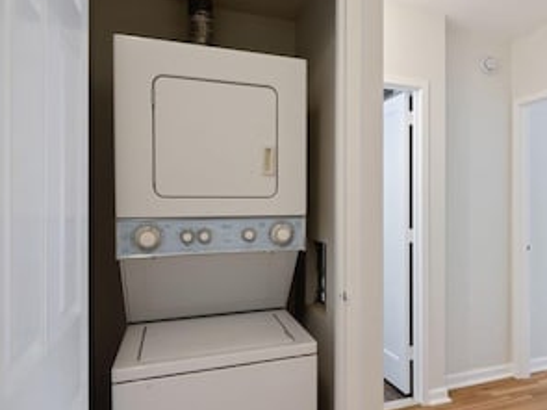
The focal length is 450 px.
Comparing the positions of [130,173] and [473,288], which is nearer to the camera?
[130,173]

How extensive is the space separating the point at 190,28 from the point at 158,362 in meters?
1.41

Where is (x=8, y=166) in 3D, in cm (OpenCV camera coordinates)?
(-35, -5, 76)

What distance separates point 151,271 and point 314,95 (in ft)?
3.27

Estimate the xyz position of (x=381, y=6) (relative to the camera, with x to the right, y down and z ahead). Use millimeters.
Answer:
(392, -696, 1561)

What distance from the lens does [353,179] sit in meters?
1.50

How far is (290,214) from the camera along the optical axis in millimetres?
1727

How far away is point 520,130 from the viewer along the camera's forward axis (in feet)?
10.1

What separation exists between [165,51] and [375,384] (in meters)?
1.34

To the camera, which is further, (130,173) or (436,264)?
(436,264)

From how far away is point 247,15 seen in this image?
237cm

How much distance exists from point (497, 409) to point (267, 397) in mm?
1958

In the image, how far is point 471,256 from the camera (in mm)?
3082

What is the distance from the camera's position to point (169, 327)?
6.08ft

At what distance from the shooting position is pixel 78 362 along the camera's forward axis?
49.5 inches

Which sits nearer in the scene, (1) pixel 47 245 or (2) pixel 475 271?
(1) pixel 47 245

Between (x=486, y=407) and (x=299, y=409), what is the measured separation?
1837mm

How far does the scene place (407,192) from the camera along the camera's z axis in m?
3.00

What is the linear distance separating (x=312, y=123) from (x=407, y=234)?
1.27 metres

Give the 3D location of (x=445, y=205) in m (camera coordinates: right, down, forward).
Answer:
(1.23, 0.00, 3.00)

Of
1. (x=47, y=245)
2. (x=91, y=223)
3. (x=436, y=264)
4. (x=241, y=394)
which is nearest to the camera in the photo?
(x=47, y=245)

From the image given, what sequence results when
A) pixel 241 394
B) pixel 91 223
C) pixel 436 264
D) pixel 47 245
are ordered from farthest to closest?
pixel 436 264, pixel 91 223, pixel 241 394, pixel 47 245

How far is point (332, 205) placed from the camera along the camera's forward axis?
1.70 metres
